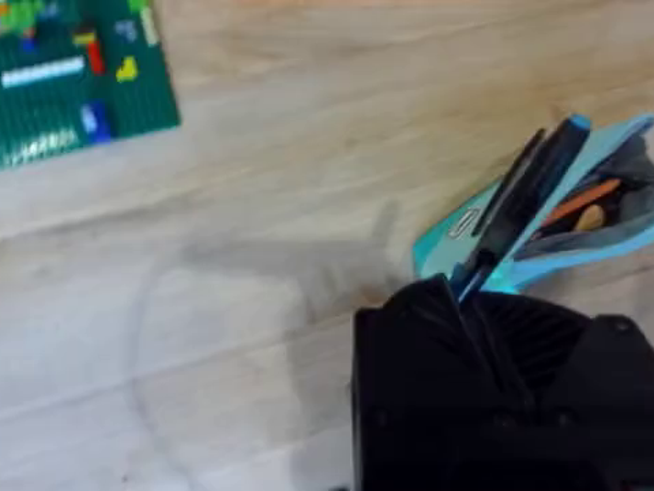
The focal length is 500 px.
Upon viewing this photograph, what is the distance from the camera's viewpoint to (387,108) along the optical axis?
46.1 cm

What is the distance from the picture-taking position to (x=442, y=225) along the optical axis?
1.439ft

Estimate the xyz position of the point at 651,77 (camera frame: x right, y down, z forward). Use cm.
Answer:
(33.0, -17.1, 49.3)

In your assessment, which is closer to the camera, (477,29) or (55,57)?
(55,57)

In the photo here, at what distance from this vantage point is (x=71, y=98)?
43.1cm

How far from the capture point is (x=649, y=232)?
0.37 metres

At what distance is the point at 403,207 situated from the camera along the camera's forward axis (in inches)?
17.86

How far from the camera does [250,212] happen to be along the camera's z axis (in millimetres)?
440

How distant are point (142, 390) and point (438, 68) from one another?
15.39 inches

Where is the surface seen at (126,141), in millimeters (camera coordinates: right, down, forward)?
(-173, -90, 436)

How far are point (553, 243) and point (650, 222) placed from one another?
0.248 ft

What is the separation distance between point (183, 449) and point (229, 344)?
0.09 meters

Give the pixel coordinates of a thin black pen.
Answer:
(514, 205)

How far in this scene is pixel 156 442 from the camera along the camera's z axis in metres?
0.41

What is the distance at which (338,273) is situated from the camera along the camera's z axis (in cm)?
44.2

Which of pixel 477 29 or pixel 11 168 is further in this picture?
pixel 477 29

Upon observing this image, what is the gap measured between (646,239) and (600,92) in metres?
0.19
